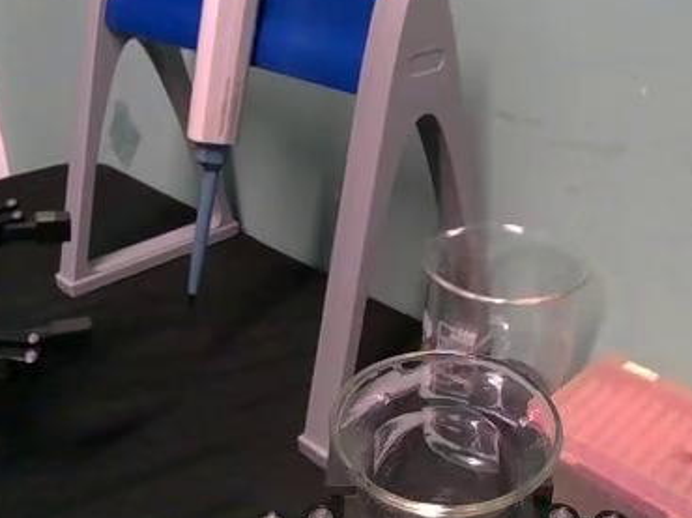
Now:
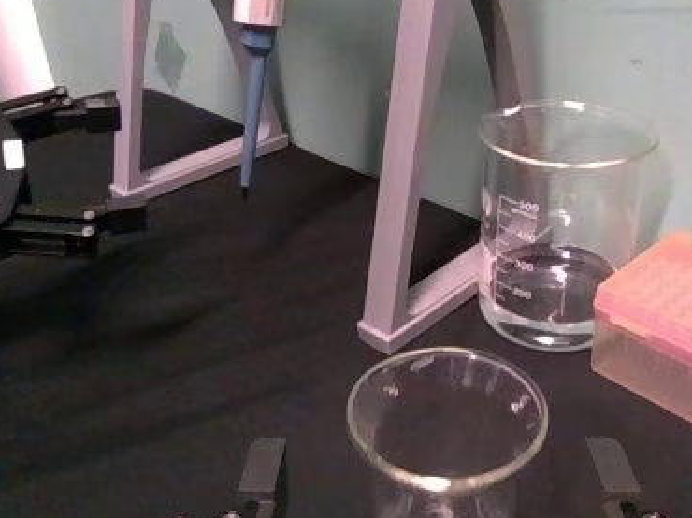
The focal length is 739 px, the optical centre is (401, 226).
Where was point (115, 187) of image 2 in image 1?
[60, 277]
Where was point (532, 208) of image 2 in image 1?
[469, 336]
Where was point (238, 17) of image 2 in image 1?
[192, 134]
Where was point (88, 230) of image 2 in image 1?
[32, 355]
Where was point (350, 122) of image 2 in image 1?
[301, 215]
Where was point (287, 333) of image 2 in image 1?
[227, 445]
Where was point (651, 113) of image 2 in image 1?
[586, 239]
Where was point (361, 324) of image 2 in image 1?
[302, 438]
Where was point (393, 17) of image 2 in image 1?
[345, 124]
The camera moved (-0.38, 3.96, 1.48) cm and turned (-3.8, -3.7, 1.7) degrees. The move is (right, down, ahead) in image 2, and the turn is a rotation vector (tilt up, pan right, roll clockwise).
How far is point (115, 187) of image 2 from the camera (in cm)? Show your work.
Same point in image 1: (60, 277)
Lens distortion: small
With the camera's turn undone = (60, 277) rotated by (3.8, 3.7, -1.7) degrees = (118, 236)
Parallax in y = 236 - 187 = 49 px
Pixels from centre = 236 - 226 = 10 px
Depth = (focal length * move down - pixels from centre * move ahead) / parallax = (739 * 3.96 - 10 * 1.48) / 49 = (2926.44 - 14.8) / 49 = 2911.64 / 49 = 59.4 cm
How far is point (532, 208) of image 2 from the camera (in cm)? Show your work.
Same point in image 1: (469, 336)
Lens distortion: small
With the camera's turn undone = (469, 336) rotated by (3.8, 3.7, -1.7) degrees = (519, 284)
Parallax in y = 284 - 208 = 76 px
Pixels from centre = 284 - 226 = 58 px
Depth = (focal length * move down - pixels from centre * move ahead) / parallax = (739 * 3.96 - 58 * 1.48) / 76 = (2926.44 - 85.84) / 76 = 2840.6 / 76 = 37.4 cm
